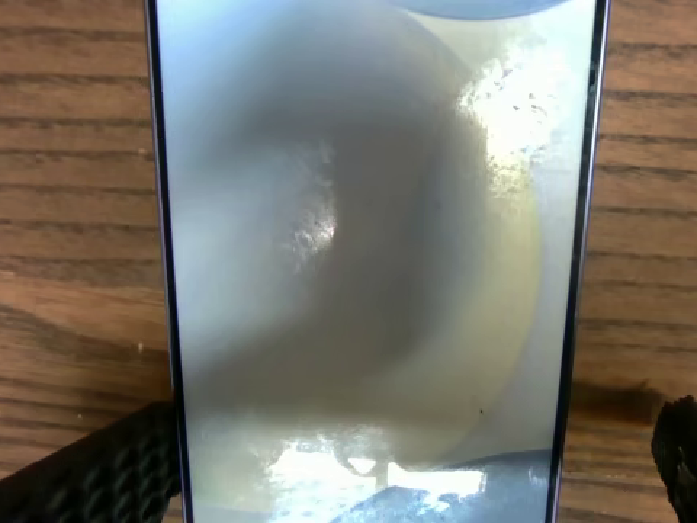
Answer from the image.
1. In the wrist cam, what up/down offset separates the end effector's pointing axis from the phone seen at (376, 124)?
up: 57 millimeters
2. Please report the left/right offset of the phone seen at (376, 124) from the gripper.
left: 5 millimeters
